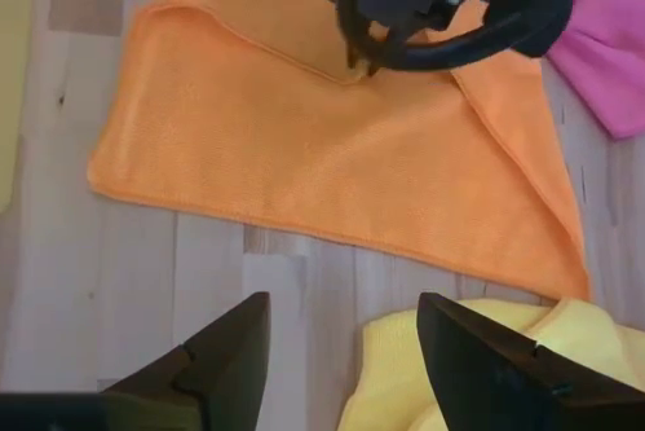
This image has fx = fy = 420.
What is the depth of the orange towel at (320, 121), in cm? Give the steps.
Real span ≈ 34.5 cm
Endpoints: (120, 76), (567, 177)
Span in the image = √((567 - 120)² + (177 - 76)²) = 458 px
Distance from the camera = focal length · real span / span in the image = 420 · 34.5 / 458 = 31.6 cm
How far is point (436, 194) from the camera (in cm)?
31.6
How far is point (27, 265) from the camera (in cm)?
25.6
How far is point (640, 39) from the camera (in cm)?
34.6
